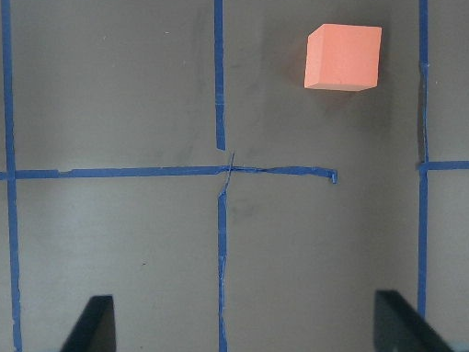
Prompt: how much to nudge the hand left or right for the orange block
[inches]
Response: 4.7 inches right.

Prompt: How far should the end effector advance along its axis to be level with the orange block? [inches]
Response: 11.2 inches.

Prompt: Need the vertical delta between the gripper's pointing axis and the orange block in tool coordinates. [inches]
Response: 5.0 inches up.

